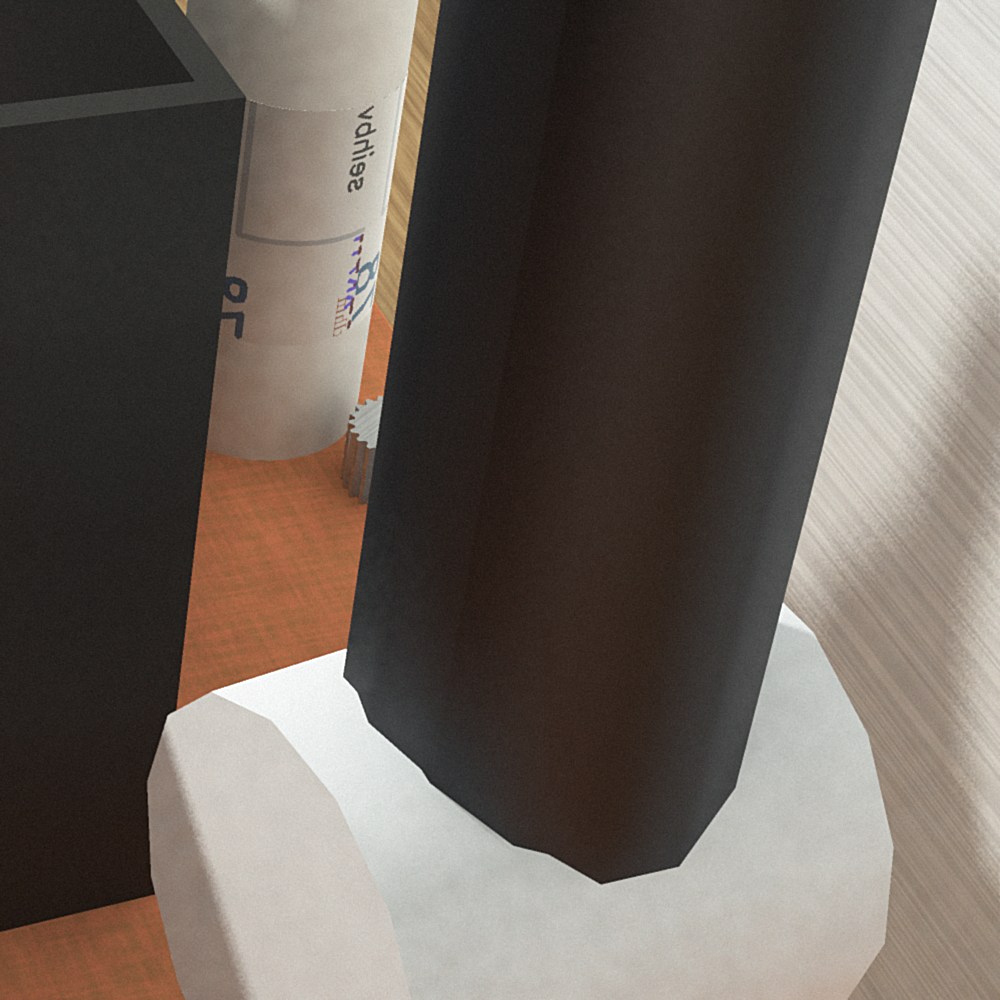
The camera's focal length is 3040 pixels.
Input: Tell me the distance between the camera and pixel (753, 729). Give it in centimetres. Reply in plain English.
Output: The camera's distance to pixel (753, 729) comes out to 55 cm.
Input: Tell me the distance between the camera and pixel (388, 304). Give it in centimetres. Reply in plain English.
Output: The camera's distance to pixel (388, 304) comes out to 214 cm.
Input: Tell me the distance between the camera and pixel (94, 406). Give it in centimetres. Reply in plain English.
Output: The camera's distance to pixel (94, 406) comes out to 62 cm.
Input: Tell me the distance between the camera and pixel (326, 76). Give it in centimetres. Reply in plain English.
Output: The camera's distance to pixel (326, 76) comes out to 78 cm.
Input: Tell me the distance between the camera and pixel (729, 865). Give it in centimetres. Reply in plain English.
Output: The camera's distance to pixel (729, 865) comes out to 54 cm.
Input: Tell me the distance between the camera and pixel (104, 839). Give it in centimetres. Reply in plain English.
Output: The camera's distance to pixel (104, 839) comes out to 70 cm.
